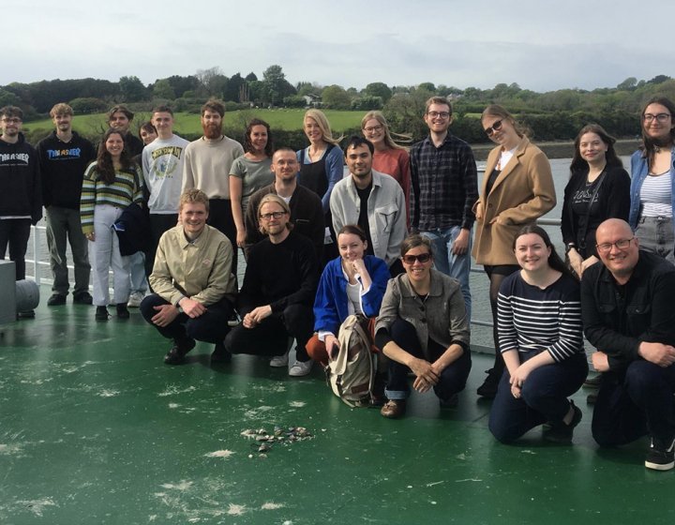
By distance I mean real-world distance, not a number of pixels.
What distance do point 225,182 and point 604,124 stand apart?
2.42m

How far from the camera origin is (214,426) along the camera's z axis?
12.6 feet

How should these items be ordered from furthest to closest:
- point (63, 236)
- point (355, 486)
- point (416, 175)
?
point (63, 236), point (416, 175), point (355, 486)

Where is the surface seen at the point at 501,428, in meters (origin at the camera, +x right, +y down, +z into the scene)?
(0.72, 0.73, 3.58)

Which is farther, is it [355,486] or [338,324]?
[338,324]

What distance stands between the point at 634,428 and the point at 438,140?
6.22ft

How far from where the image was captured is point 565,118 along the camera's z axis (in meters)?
6.03

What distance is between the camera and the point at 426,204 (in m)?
4.62

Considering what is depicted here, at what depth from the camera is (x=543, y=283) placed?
361 centimetres

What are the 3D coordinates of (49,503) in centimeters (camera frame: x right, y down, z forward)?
(-107, 90, 302)

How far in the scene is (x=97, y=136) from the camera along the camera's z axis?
10.2 metres

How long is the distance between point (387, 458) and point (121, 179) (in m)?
3.33

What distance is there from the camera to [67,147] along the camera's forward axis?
20.2ft

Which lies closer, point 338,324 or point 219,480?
point 219,480

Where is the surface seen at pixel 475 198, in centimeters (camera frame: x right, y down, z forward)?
(76, -35, 448)

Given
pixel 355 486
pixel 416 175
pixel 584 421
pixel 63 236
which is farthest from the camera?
pixel 63 236

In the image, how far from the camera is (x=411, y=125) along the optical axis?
5.48m

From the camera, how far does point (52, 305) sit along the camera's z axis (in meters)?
6.55

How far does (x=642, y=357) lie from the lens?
129 inches

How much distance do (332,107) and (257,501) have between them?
4852 millimetres

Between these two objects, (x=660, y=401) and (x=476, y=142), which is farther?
(x=476, y=142)

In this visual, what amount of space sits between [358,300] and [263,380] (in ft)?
2.51

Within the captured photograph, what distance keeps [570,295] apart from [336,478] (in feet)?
4.22
